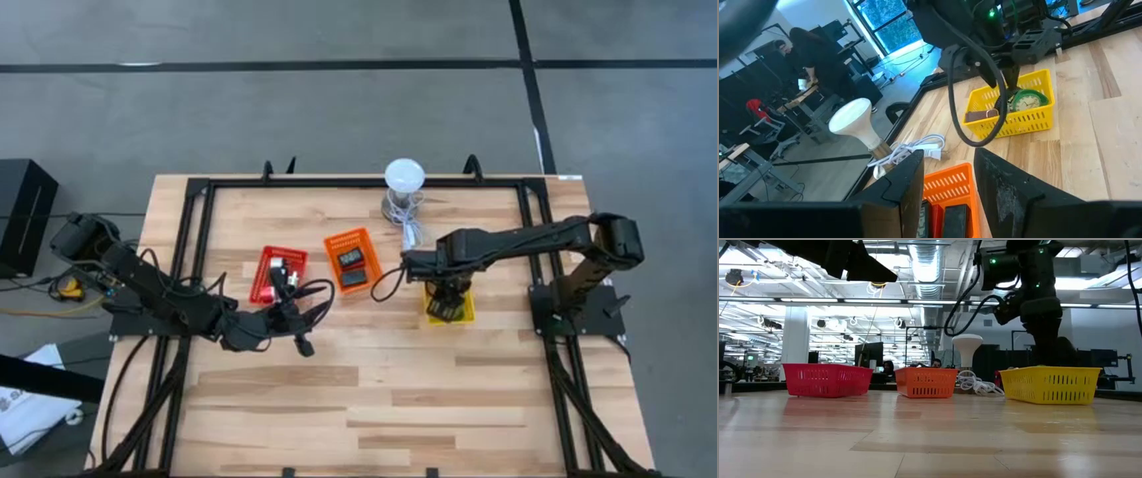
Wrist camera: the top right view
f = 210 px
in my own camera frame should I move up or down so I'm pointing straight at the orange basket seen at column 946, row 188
Down.
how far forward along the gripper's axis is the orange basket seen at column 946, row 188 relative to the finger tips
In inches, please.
7.1 inches.
